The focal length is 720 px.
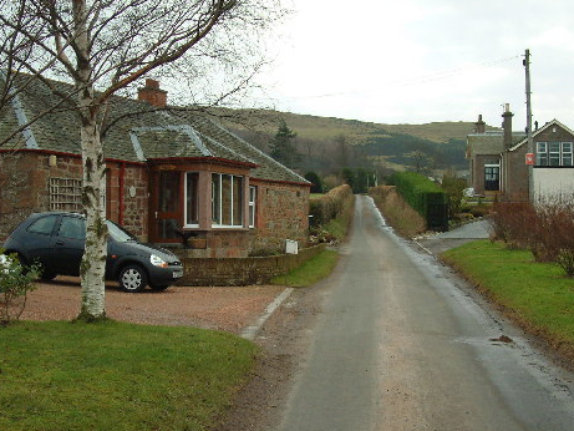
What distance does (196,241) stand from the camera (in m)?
23.0

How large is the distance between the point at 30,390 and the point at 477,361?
20.4 ft

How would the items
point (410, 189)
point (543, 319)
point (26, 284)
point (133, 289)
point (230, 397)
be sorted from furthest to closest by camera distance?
point (410, 189) > point (133, 289) > point (543, 319) > point (26, 284) > point (230, 397)

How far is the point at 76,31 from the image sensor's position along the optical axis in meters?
8.88

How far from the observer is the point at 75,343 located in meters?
8.51

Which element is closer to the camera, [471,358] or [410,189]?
[471,358]

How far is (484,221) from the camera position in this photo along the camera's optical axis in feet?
154

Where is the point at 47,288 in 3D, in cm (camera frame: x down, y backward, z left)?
(158, -1553, 519)

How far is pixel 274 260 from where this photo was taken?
20.6m

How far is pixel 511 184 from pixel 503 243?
96.5ft

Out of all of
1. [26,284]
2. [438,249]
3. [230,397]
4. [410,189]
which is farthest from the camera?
[410,189]

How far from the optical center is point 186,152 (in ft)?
76.8

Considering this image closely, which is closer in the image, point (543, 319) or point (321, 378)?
point (321, 378)

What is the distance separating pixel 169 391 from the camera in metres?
7.10

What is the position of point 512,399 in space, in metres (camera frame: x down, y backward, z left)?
(2.04, -8.11, -2.50)

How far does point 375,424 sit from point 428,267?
758 inches

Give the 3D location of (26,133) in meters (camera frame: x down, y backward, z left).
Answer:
(-2.17, -19.03, 6.93)

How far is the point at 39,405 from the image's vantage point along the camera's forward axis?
19.4ft

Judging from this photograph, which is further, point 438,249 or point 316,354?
point 438,249

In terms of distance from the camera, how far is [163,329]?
1021cm

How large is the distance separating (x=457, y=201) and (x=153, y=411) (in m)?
44.1

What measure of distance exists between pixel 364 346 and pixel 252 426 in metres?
4.29

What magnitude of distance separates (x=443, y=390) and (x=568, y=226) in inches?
396
